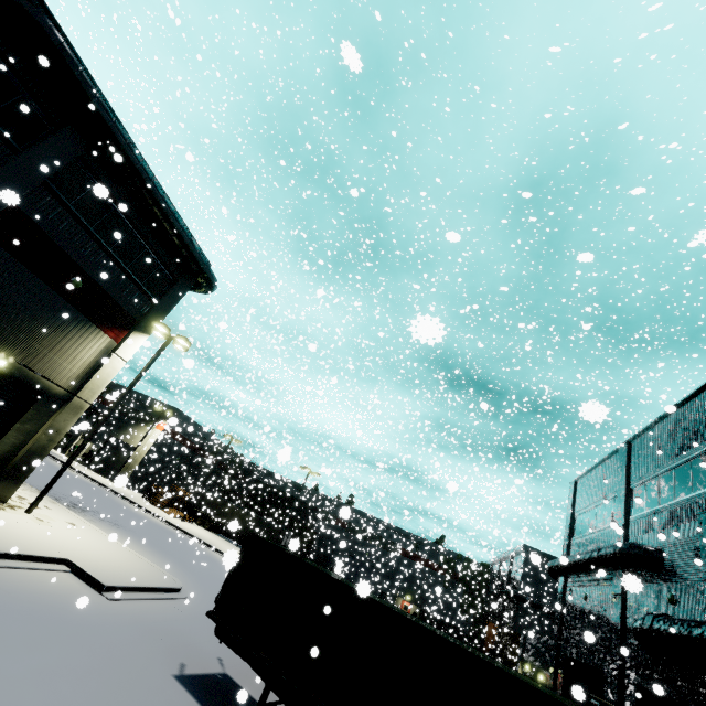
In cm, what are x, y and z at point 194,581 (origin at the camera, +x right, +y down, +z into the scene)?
(-833, 1205, 1858)

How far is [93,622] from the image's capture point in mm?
9695

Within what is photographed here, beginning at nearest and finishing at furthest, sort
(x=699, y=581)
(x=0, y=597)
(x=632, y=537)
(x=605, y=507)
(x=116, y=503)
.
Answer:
(x=0, y=597)
(x=699, y=581)
(x=632, y=537)
(x=605, y=507)
(x=116, y=503)

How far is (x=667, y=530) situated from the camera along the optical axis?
14.1 m

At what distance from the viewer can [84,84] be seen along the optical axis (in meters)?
12.8

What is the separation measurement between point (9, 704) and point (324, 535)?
55799 mm

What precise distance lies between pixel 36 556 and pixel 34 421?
21.1ft

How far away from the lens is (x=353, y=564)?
54.0 metres

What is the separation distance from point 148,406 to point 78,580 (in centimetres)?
4175

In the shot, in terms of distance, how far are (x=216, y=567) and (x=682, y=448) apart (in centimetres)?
2779

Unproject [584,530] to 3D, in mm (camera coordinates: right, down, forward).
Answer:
(14741, 11293, 22516)

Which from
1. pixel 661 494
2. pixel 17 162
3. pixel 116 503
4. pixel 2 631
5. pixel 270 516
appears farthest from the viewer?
pixel 270 516

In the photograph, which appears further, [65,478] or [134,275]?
[65,478]

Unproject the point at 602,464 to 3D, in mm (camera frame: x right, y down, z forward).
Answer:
(15616, 6998, 22062)

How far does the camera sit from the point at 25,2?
11227mm

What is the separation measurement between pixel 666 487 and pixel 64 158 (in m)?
28.2

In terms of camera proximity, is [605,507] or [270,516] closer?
[605,507]

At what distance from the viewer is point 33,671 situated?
22.6 ft

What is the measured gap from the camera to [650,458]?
663 inches

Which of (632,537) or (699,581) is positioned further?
(632,537)

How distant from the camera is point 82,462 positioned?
149 feet

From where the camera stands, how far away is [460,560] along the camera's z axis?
51.6m

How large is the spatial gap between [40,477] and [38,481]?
239cm
